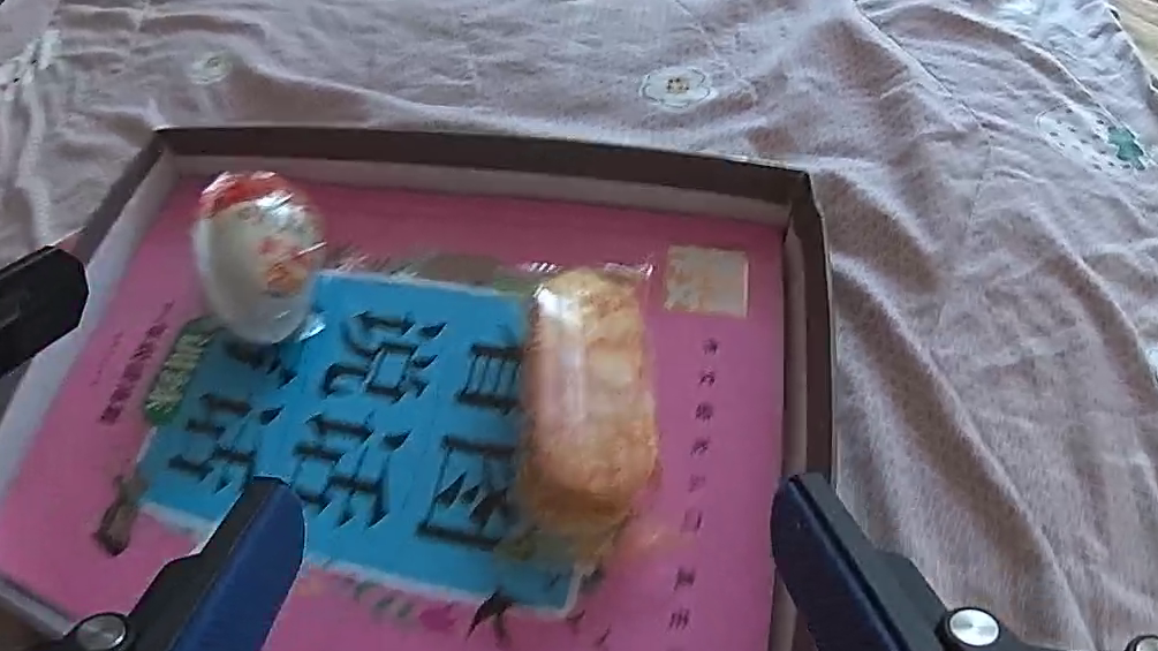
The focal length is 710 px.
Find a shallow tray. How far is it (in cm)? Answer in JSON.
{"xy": [814, 364], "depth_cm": 22.0}
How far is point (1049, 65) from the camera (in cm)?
34.0
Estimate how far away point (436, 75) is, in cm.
35.6
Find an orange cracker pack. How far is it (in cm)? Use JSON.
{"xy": [589, 399], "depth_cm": 20.9}
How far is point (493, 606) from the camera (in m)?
0.20
